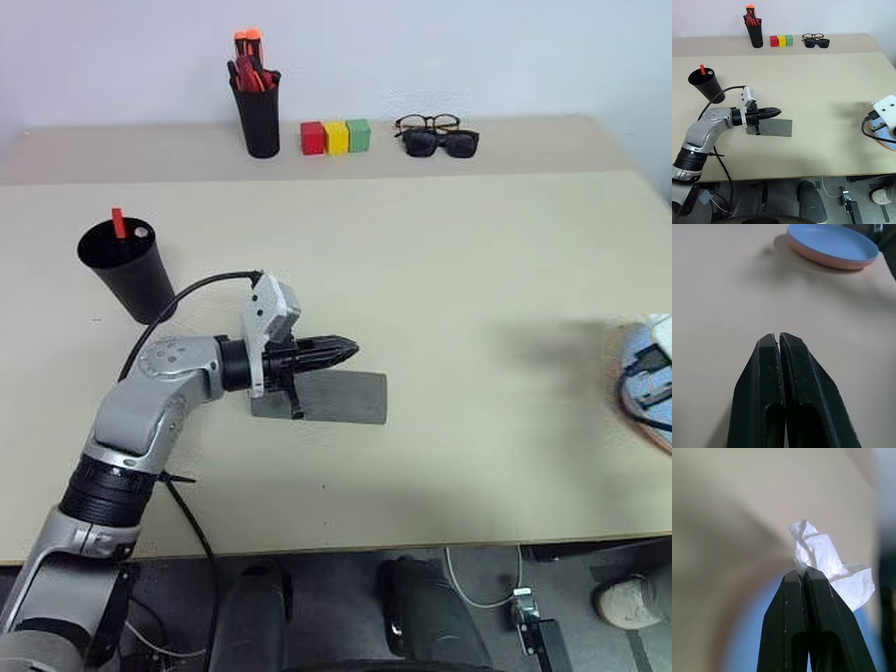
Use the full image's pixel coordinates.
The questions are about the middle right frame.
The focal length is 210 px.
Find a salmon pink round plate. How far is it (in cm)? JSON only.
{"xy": [827, 260], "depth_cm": 35.9}
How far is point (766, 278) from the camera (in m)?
0.308
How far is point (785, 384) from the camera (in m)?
0.069
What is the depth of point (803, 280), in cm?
32.4
